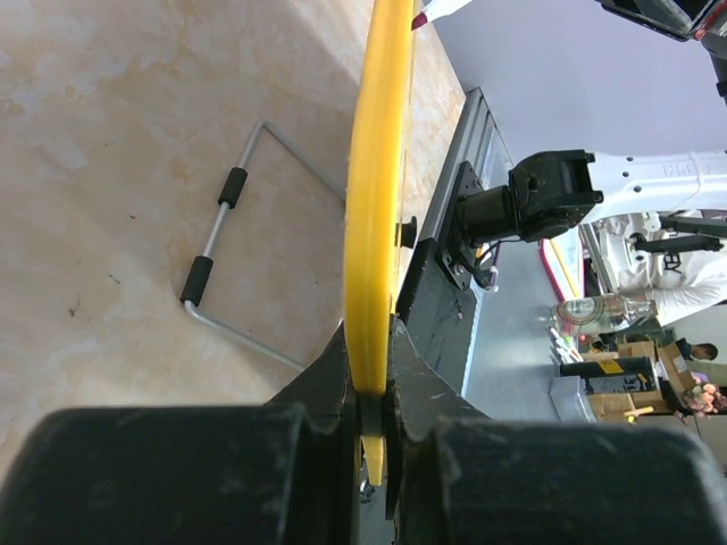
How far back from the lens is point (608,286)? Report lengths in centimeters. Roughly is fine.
Somewhere near 125 centimeters.
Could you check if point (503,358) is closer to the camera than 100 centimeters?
yes
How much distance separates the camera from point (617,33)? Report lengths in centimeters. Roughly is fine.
It's roughly 63 centimeters from the lens.
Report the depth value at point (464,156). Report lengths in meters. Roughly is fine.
0.62 meters or so.
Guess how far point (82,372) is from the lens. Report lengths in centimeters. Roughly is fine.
Somewhere near 19 centimeters.
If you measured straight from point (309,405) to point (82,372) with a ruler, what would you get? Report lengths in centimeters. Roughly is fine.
Roughly 16 centimeters in a straight line.
